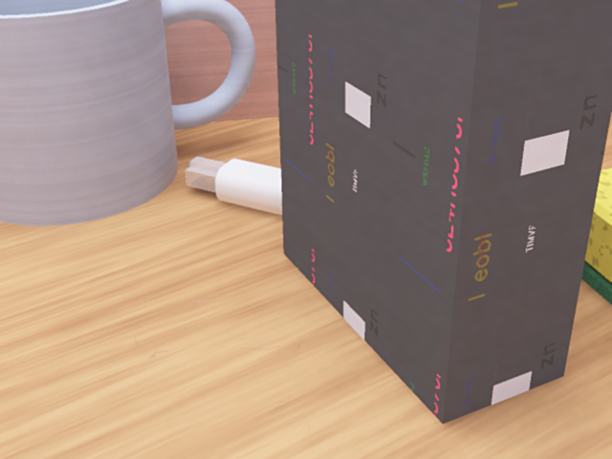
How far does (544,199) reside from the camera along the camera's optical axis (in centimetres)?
18.3

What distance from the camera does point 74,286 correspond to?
260mm

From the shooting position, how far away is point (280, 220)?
296 millimetres

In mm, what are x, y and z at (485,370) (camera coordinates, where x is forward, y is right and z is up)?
(201, 44, -35)

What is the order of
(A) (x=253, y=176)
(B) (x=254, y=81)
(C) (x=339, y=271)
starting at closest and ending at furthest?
(C) (x=339, y=271)
(A) (x=253, y=176)
(B) (x=254, y=81)

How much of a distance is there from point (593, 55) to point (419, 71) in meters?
0.036

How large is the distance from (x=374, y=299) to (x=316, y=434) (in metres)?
0.040

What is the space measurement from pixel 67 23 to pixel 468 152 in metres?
0.154

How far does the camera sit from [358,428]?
0.666ft

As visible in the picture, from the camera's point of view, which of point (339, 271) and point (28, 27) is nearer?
point (339, 271)

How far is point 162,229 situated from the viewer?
29.1 cm

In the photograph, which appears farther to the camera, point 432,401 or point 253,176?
point 253,176

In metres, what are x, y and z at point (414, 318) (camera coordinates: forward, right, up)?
(0.203, 0.027, -0.022)

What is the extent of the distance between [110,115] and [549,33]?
0.168 m

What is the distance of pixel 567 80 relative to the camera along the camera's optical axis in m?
0.170

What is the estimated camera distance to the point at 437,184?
17.9cm

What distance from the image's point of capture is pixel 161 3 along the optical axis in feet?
0.993
